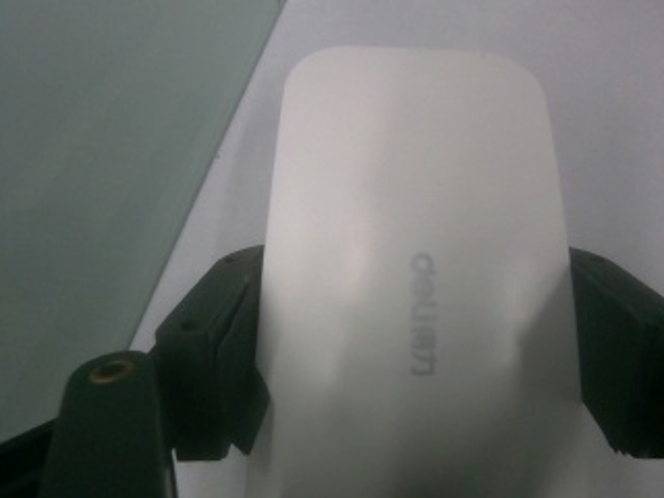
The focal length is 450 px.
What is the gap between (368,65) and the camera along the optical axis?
0.295ft

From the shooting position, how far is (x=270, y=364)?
0.080 meters

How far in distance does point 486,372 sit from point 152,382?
53 mm

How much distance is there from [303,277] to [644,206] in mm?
103

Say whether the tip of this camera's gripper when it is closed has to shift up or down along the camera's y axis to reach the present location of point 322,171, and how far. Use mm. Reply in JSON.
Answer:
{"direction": "up", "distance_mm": 22}

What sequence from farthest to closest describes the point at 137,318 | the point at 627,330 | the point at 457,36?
the point at 457,36 > the point at 137,318 > the point at 627,330

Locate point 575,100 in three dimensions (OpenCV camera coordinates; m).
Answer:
(0.074, -0.045, 0.130)

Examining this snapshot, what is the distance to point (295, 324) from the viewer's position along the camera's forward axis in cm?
8.0

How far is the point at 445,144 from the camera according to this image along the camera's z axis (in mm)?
85

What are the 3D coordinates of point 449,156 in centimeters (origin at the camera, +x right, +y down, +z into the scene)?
(2.2, -1.8, 8.4)

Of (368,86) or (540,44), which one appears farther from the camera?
(540,44)

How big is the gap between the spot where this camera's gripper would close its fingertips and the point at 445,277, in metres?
0.034

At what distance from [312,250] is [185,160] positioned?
58mm

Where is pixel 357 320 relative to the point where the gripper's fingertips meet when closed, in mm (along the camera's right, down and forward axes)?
(-14, 5, -34)

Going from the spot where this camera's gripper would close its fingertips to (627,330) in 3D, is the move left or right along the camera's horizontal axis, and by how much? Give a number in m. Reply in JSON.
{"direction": "right", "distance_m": 0.027}

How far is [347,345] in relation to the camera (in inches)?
3.06

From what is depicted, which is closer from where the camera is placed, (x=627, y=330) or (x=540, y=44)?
(x=627, y=330)

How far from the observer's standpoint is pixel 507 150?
8.4 centimetres

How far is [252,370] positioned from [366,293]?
0.079 ft

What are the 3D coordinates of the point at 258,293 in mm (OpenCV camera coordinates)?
(-13, 8, 85)

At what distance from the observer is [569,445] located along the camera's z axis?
0.249 ft

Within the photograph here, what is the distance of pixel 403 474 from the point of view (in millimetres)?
73

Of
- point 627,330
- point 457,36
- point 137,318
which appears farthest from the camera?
point 457,36

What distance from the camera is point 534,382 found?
0.251 feet

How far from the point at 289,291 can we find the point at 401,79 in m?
0.047

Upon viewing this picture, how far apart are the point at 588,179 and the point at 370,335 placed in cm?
8.8
